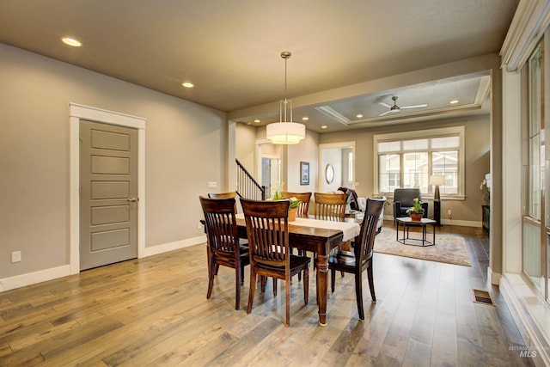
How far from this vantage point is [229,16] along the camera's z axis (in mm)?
2373

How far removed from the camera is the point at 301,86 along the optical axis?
406cm

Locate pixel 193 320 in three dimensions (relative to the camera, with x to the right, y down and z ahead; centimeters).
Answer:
(-70, 118, 224)

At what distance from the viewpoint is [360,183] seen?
323 inches

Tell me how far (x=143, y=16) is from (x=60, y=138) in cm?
199

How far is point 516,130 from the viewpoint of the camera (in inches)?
108

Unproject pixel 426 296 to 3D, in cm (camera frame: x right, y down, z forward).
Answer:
(156, 117, 267)

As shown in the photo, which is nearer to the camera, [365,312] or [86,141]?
[365,312]

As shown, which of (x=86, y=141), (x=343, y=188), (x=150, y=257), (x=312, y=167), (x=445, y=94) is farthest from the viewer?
(x=312, y=167)

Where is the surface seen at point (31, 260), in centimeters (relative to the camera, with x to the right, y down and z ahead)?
(-287, 91, 306)

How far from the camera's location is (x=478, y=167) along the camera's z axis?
21.8 feet

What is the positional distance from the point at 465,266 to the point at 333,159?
22.2 ft

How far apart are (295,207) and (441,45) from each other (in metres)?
2.41

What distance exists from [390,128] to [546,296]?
6304 mm

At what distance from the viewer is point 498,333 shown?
6.59ft

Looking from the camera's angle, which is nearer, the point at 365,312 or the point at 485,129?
the point at 365,312

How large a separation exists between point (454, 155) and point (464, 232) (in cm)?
225

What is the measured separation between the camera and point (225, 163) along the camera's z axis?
552 centimetres

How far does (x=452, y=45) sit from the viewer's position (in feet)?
9.35

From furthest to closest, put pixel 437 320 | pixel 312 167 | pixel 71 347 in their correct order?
pixel 312 167 → pixel 437 320 → pixel 71 347

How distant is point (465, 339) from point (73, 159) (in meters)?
4.52

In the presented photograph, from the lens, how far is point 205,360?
1723 millimetres

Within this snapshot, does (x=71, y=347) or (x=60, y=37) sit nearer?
(x=71, y=347)
